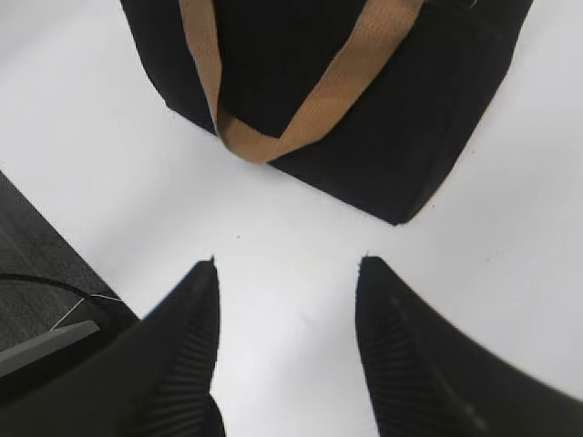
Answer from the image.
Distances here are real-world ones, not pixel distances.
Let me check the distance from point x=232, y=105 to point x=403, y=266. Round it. They're about 18 centimetres apart.
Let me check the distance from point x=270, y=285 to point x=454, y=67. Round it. They're about 22 centimetres apart.
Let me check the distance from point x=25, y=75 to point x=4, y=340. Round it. They're about 102 centimetres apart.
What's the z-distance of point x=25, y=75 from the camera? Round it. Approximately 44 centimetres.
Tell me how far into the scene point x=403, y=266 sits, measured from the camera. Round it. Roughly 36 centimetres.
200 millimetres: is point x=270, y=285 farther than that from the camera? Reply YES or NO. YES.
